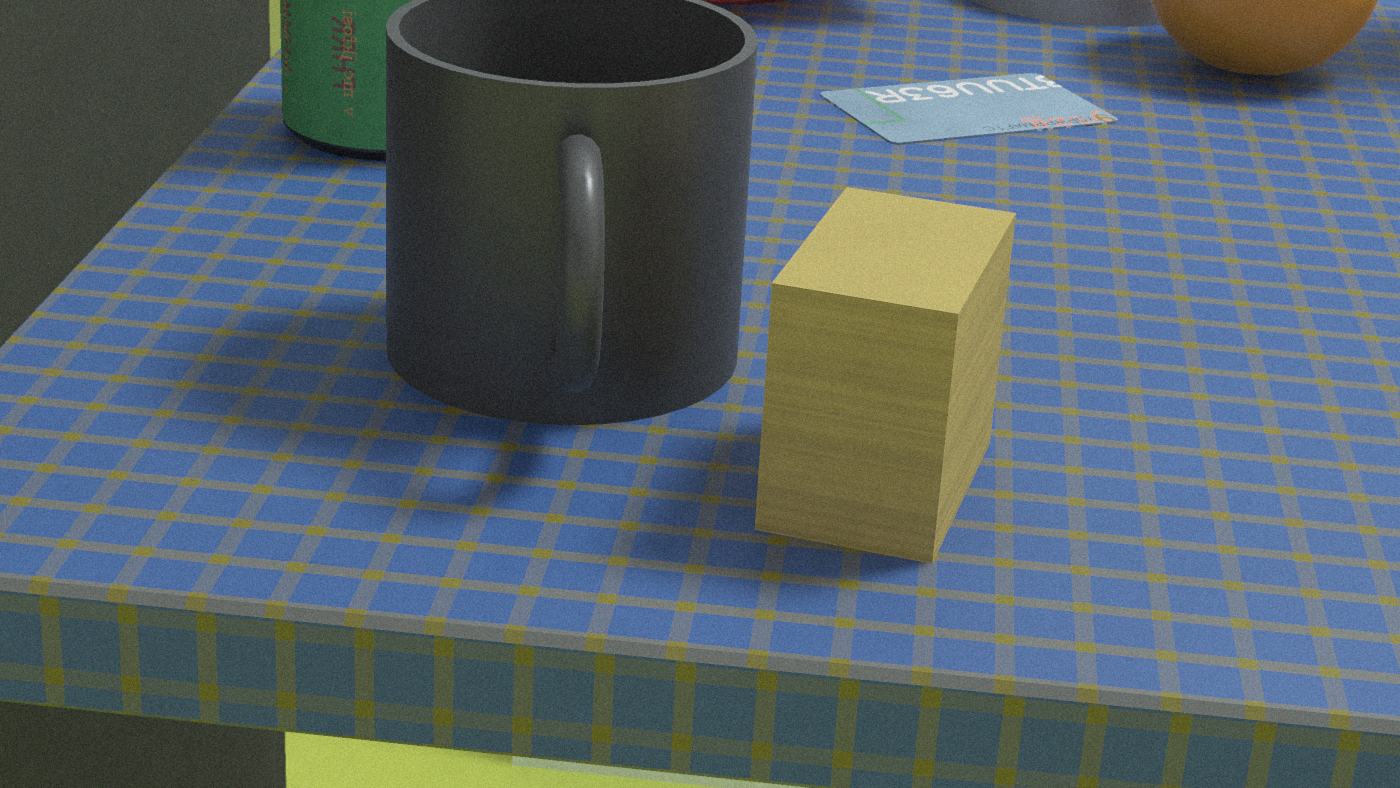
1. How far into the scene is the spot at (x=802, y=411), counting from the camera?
Close to 52.0 cm.
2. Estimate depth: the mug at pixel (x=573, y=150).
The depth is 53.4 cm.
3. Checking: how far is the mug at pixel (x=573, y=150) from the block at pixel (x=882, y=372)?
Just about 8.5 cm.
